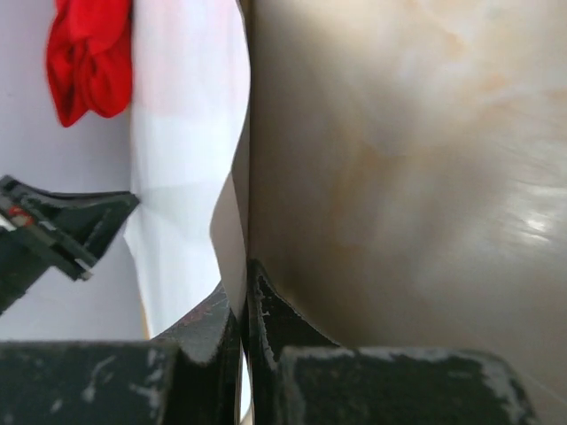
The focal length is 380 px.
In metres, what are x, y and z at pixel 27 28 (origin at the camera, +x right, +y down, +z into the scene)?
(-0.272, -0.195, 0.385)

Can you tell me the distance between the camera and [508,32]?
0.06m

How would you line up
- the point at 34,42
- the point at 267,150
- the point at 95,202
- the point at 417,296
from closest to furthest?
the point at 417,296
the point at 267,150
the point at 95,202
the point at 34,42

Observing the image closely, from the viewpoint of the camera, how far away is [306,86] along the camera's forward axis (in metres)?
0.11

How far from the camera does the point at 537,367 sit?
0.07m

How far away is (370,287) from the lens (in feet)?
0.33

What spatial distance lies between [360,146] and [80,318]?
0.53m

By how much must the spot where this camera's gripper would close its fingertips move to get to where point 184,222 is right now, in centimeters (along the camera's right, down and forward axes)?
(-5.1, -1.5, 10.2)

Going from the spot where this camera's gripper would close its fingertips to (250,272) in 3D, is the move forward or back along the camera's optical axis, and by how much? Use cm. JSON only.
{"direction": "back", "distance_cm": 2.0}

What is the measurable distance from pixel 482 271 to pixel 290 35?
87mm

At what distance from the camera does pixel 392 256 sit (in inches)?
3.59

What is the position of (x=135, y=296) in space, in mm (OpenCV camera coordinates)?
(-213, 120, 533)

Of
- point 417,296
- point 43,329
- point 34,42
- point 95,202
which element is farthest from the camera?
point 43,329

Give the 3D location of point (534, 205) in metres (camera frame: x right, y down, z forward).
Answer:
(0.040, -0.001, 0.063)

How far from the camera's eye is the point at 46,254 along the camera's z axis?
0.31 m

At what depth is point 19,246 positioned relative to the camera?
0.30m

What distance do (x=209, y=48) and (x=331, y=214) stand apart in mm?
110

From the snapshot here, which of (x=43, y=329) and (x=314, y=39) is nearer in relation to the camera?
(x=314, y=39)

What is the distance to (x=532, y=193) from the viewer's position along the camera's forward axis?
6.3cm

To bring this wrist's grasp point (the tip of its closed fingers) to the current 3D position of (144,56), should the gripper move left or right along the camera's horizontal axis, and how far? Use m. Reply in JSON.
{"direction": "left", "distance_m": 0.092}

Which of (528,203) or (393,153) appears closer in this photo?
(528,203)

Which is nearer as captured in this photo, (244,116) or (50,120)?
(244,116)

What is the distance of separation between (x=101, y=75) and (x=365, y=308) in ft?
1.03

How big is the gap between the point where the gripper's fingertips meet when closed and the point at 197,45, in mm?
114

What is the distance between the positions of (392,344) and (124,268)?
49.1cm

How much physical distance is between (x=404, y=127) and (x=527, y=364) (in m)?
0.05

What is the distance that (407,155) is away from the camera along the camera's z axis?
0.08 meters
